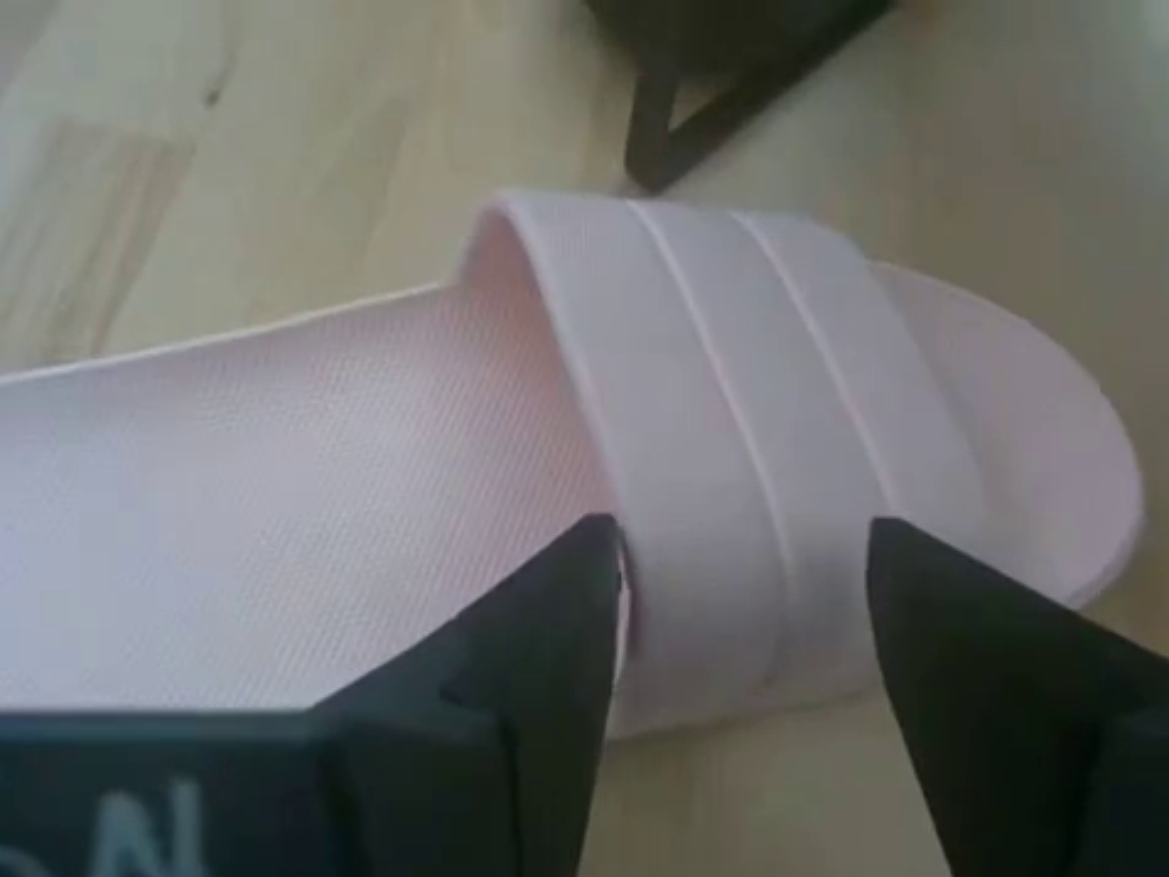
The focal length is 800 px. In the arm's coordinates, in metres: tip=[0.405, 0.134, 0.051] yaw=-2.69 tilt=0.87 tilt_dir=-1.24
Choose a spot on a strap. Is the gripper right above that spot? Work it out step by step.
Strap: pixel (757, 391)
Where the gripper would land: (749, 573)
Gap right in the image ≈ 0.001 m
Gap up in the image ≈ 0.026 m
Image right, in the arm's axes = (cos(yaw), sin(yaw)) = (cos(-2.69), sin(-2.69)) = (-0.900, -0.436)
Image up, in the arm's axes = (-sin(yaw), cos(yaw)) = (0.436, -0.900)
Move = gap right × image right + gap up × image up = 0.001 × (-0.900, -0.436) + 0.026 × (0.436, -0.900) = (0.010, -0.024) m
Goal = tip + move = (0.405, 0.134) + (0.010, -0.024) = (0.415, 0.110) m
Length of the move = √(0.010² + (-0.024)²) = 0.026 m
Lined up (within 0.02 m)? 0.026 ≥ 0.02, so no
